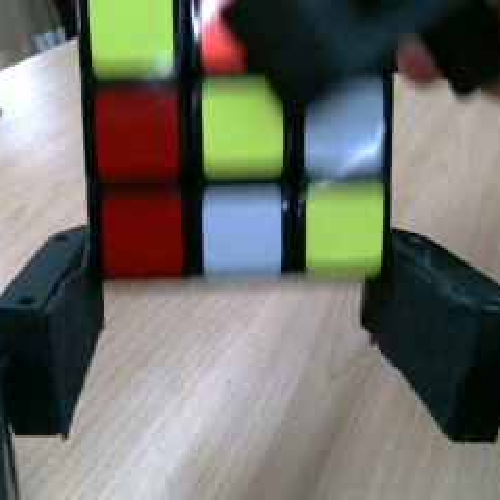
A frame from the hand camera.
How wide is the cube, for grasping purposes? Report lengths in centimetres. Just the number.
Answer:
1.7
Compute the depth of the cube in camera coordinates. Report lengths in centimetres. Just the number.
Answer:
9.3
